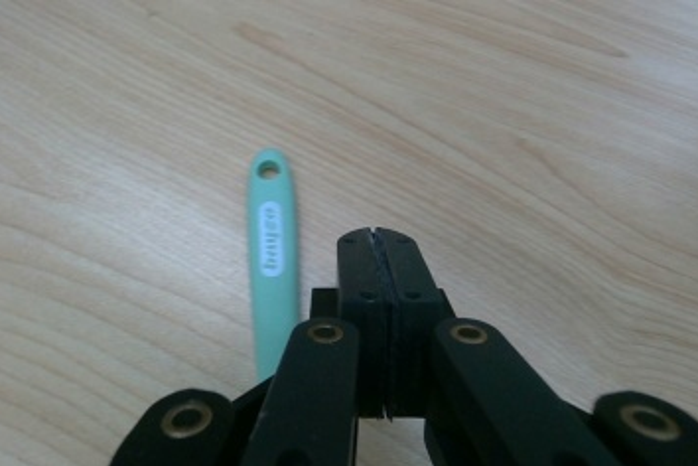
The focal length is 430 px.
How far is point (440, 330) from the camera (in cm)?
7.2
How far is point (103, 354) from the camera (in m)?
0.126
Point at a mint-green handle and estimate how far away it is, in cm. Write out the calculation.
Position in the image: (271, 206)
Endpoints: (251, 264), (296, 263)
Span in the image = sqrt((296 - 251)^2 + (264 - 263)^2) = 45 px
True span: about 1.4 cm
Depth = focal length * true span / span in the image = 430 * 1.4 / 45 = 13.4 cm
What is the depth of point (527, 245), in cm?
13.9
